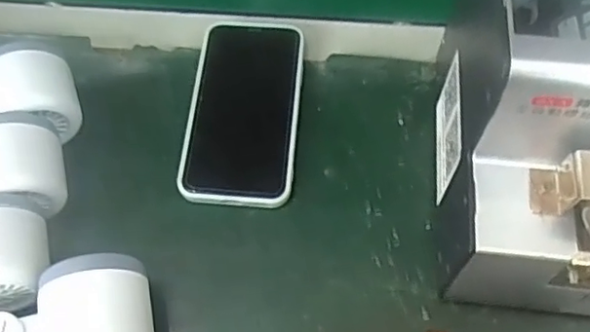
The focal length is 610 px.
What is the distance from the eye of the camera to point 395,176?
408mm

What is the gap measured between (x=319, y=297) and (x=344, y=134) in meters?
0.116

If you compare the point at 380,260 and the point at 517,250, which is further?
the point at 380,260

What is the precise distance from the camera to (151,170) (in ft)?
1.312

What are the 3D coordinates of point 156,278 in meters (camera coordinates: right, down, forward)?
(-0.084, 0.069, 0.369)

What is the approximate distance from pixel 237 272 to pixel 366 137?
0.128 metres

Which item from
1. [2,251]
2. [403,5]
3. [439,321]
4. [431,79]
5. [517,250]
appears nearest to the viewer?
[517,250]

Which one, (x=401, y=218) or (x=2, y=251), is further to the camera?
(x=401, y=218)

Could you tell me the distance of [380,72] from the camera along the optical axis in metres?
0.450

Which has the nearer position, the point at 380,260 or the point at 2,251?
the point at 2,251

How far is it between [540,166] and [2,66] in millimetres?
329

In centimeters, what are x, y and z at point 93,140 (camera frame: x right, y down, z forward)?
(-13.5, -1.7, 40.6)

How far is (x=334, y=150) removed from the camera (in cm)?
41.6

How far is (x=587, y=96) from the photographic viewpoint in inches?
10.98

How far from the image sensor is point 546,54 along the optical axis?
0.273 m

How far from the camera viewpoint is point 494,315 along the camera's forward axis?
0.361 metres

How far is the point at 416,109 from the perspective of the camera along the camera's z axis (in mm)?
433

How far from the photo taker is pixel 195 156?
0.406 meters

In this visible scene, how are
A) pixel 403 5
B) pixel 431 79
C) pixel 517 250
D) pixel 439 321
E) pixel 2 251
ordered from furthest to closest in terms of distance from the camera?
pixel 403 5 > pixel 431 79 > pixel 439 321 > pixel 2 251 > pixel 517 250

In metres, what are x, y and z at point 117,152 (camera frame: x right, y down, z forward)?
(-0.118, -0.009, 0.404)

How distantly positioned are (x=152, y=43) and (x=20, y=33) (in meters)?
0.101

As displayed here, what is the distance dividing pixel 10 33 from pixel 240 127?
19.8 centimetres

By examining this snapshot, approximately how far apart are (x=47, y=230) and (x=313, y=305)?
0.167m
